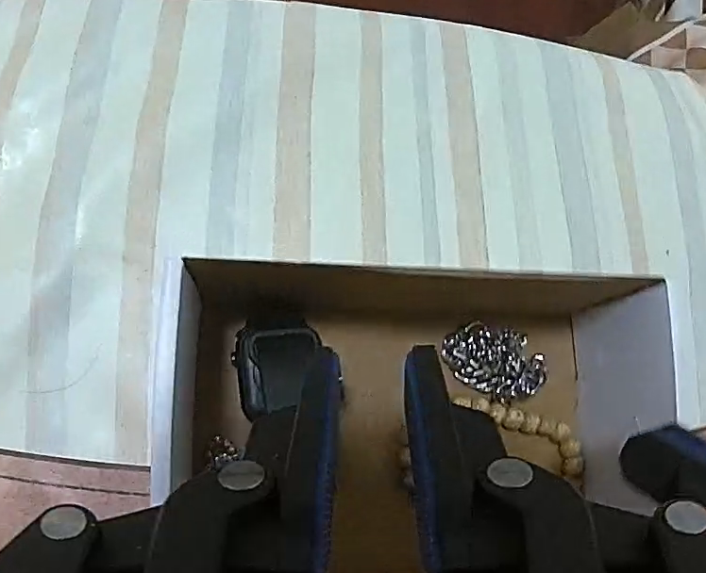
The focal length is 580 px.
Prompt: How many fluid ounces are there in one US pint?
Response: One US pint equals 16 US fluid ounces.

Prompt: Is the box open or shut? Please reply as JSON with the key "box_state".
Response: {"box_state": "open"}

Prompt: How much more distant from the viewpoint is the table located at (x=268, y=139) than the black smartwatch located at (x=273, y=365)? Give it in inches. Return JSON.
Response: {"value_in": 2.5}

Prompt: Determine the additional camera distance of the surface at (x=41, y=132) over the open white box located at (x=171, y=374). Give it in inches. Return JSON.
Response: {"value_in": 2.9}

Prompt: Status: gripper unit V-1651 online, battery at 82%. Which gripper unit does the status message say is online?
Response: Unit V-1651

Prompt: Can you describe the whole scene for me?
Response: A black gripper with blue-edged fingers reaches over an open box with white sides and a brown interior. Inside are a black smartwatch, a shiny silver chain-like pile and a string of beige beads, along with another small shiny item. The box rests on a surface covered with pale cloth or sheeting in peach and blue-grey stripes.

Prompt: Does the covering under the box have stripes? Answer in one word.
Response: Yes

